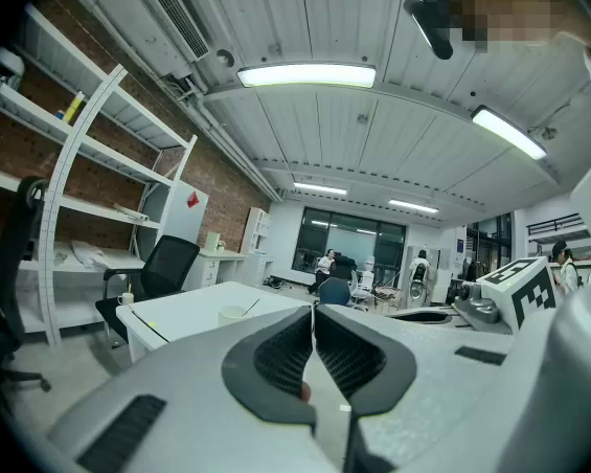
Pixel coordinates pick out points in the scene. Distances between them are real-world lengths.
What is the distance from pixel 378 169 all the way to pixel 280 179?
2.652m

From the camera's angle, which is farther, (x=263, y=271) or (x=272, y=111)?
(x=263, y=271)

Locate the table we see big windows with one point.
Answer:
(351, 244)

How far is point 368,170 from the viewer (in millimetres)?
2799

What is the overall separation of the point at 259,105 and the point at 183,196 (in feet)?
5.339

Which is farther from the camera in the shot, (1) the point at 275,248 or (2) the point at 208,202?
(1) the point at 275,248

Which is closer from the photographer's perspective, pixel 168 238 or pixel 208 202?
pixel 168 238

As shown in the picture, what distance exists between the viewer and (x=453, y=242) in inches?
147.63

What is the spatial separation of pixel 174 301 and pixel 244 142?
3.226 meters

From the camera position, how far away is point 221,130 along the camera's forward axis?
6.509 ft

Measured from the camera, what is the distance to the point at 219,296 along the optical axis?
2.603 ft

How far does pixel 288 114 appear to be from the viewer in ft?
6.342

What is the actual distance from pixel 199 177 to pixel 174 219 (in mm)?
1178

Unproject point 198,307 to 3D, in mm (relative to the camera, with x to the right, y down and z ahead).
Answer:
(-426, 309, 613)

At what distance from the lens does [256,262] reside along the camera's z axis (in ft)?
12.512

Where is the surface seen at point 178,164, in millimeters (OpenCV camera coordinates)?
(-1247, -732, 1384)

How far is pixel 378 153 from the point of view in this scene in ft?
7.338

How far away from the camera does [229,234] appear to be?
11.518 feet
